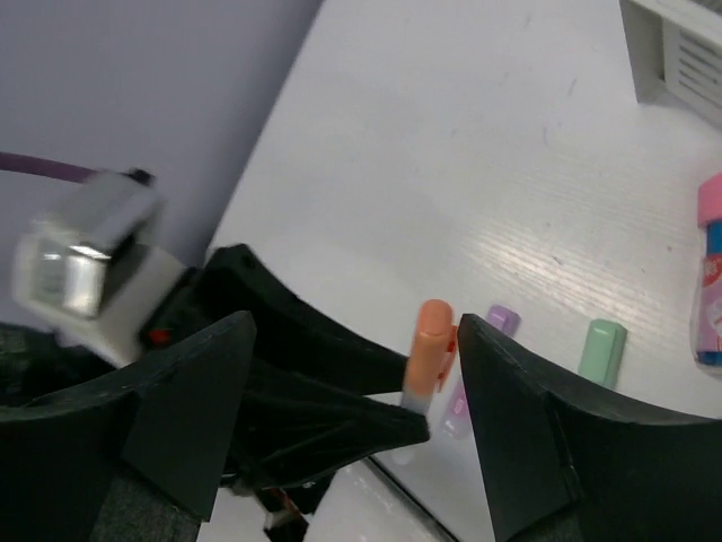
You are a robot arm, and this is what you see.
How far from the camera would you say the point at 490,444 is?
Roughly 11.1 centimeters from the viewpoint.

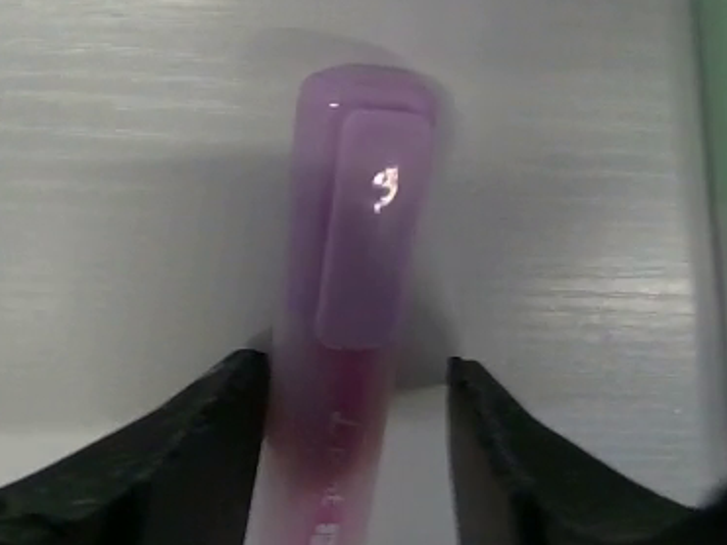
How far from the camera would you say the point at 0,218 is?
Roughly 13.7 centimeters from the viewpoint.

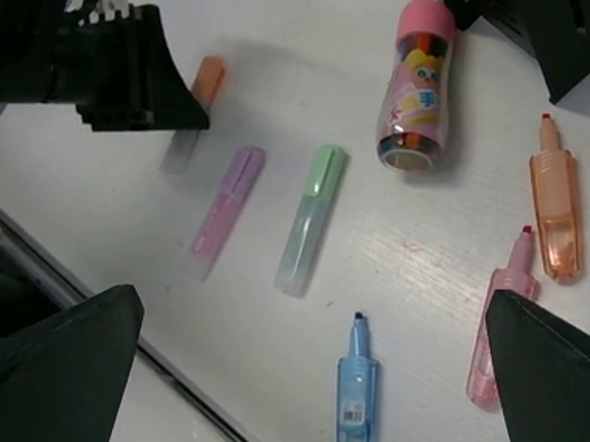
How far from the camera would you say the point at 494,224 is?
Roughly 39.1 centimeters from the viewpoint.

